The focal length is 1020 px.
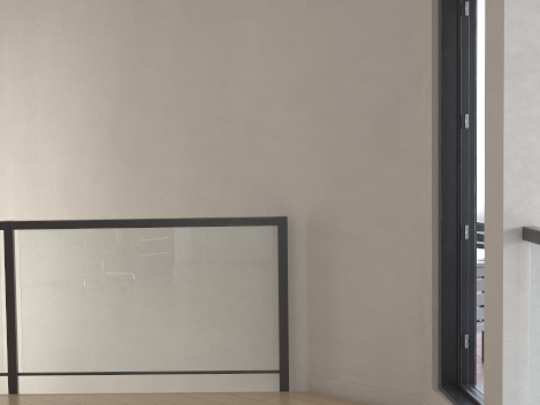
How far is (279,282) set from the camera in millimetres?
5826

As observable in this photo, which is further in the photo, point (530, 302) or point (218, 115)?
point (218, 115)

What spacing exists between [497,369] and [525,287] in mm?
344

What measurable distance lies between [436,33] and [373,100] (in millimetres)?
579

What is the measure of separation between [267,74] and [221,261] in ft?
3.67

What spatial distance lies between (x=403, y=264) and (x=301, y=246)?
2.23 feet

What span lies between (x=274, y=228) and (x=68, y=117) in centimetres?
203

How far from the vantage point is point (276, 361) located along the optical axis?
6030 mm

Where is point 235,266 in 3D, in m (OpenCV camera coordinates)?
(-0.20, 0.36, 5.83)

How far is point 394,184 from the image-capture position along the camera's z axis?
543 cm

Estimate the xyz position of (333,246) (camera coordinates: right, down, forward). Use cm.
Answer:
(34, 24, 571)

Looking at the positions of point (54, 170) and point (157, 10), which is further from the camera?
point (54, 170)

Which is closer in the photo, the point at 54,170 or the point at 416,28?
the point at 416,28

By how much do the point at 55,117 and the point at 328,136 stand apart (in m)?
2.46

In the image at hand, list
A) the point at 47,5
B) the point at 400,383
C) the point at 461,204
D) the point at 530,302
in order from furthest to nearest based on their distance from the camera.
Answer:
1. the point at 47,5
2. the point at 400,383
3. the point at 461,204
4. the point at 530,302

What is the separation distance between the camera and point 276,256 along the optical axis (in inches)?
236

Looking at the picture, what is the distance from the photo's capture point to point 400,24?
5356mm

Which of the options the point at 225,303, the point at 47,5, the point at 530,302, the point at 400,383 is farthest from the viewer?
the point at 47,5

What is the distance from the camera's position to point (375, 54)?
5.46 m

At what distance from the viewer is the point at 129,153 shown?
6776 mm

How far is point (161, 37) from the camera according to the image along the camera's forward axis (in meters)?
6.51

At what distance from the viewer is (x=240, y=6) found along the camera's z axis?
6.06m

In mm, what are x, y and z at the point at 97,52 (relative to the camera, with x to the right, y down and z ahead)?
(-1183, -1033, 6933)
